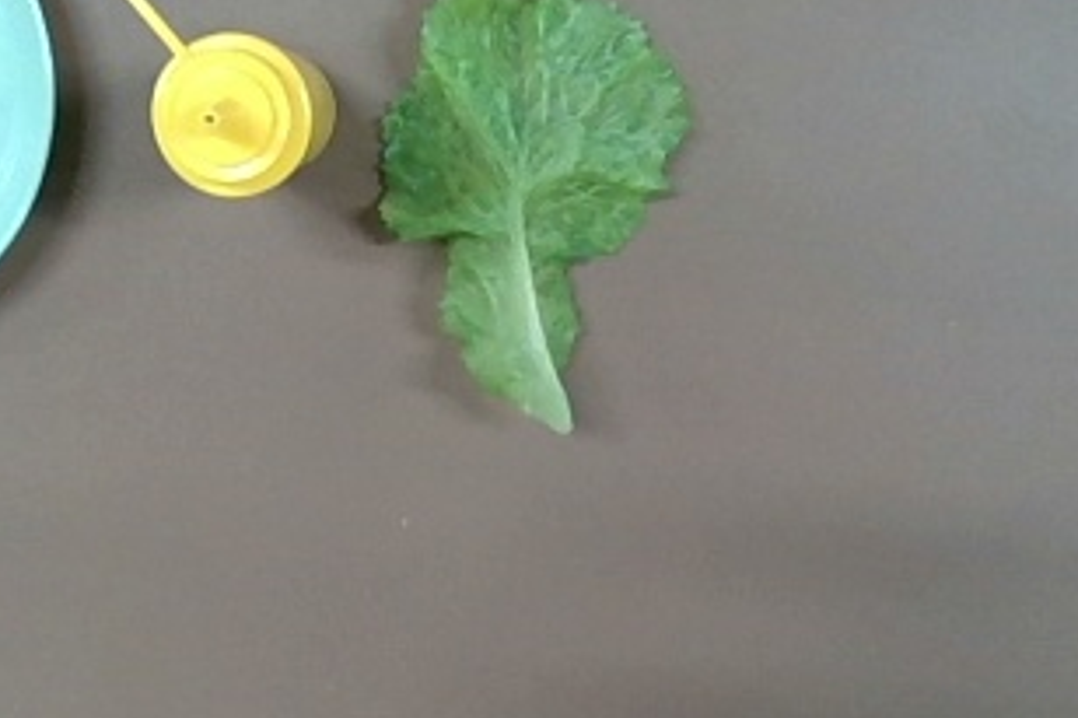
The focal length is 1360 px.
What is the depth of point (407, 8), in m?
0.53
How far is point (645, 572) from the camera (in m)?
0.59
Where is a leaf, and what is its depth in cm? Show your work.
Pixel: (530, 134)
Edge pixels: (382, 135), (632, 236)
Size in the image = √((632 - 382)² + (236 - 135)²) = 270 px
Real size ≈ 10.8 cm
Depth = focal length · real size / size in the image = 1360 · 10.8 / 270 = 54.4 cm
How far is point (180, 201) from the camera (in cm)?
54.6
